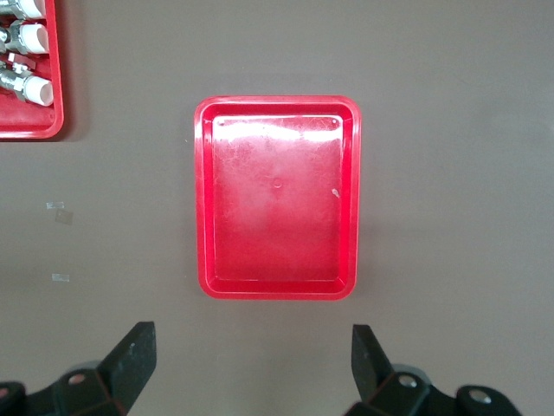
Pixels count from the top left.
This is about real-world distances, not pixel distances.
Pixel (432, 251) and pixel (225, 343) are 404 mm apart.
The photo places pixel (406, 328) at a depth of 598 mm.
The camera is separated from pixel (432, 251) by 579 mm.
